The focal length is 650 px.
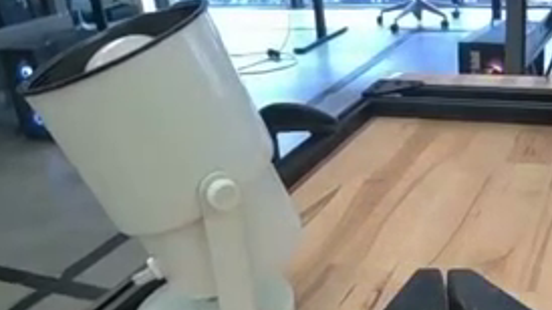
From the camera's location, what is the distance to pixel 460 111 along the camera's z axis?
0.74m

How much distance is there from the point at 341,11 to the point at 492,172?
4.61 metres

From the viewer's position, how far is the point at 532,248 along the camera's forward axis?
458 mm

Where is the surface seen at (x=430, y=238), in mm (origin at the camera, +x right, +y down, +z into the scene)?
(121, 65, 498)

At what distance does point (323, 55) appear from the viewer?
14.451 ft

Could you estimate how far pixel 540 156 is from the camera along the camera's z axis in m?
0.61

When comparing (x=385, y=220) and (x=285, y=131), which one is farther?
(x=285, y=131)

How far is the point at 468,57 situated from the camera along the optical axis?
8.180 feet

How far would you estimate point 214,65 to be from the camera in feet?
1.17

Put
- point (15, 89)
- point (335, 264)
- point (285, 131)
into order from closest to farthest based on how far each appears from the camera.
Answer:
point (335, 264)
point (285, 131)
point (15, 89)

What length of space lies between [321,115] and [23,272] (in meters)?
1.92

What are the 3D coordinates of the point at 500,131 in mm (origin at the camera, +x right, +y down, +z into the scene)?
(244, -26, 683)

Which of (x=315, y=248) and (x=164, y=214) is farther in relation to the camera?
(x=315, y=248)

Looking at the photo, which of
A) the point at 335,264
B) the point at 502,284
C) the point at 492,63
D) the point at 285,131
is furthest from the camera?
the point at 492,63

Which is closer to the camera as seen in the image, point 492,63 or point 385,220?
point 385,220

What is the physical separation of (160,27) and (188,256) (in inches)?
5.30

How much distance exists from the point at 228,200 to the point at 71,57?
0.429 feet

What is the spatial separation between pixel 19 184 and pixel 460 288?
3262mm

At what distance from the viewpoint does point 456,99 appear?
2.519ft

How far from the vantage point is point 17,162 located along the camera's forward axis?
11.193 ft

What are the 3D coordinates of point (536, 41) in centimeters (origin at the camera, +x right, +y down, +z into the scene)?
(95.9, -42.2, 229.5)

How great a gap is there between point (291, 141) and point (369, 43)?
12.963ft

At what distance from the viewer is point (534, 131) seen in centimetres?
66.9
